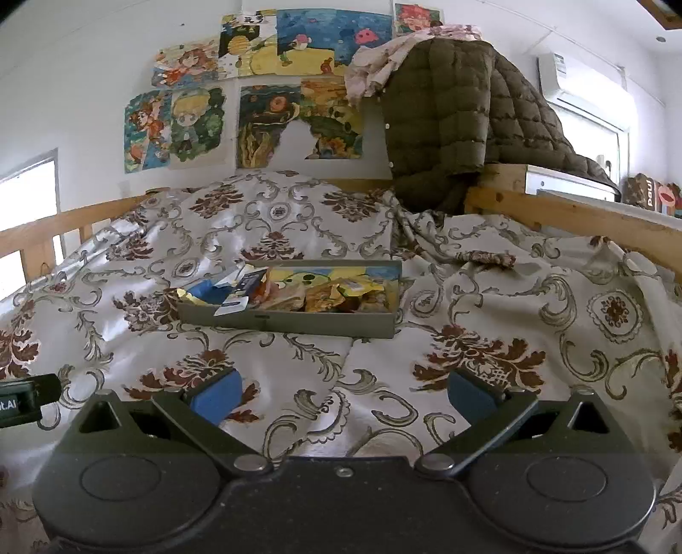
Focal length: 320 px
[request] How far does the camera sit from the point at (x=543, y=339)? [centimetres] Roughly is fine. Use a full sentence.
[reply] The z-distance from the camera to the point at (x=543, y=339) is 34 centimetres.
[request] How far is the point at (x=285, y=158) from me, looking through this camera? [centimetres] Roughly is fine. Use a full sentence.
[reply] From where the picture was taken, the point at (x=285, y=158) is about 123 centimetres away.
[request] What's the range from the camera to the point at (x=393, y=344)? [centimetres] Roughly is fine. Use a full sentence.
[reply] The point at (x=393, y=344) sits 40 centimetres from the camera.
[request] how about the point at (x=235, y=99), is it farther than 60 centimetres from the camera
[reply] Yes.
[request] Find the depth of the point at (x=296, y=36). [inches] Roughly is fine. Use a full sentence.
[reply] The z-distance from the camera to the point at (x=296, y=36) is 41 inches.
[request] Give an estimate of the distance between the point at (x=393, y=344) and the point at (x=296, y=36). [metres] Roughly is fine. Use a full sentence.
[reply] Between the point at (x=393, y=344) and the point at (x=296, y=36), the distance is 1.37 metres.
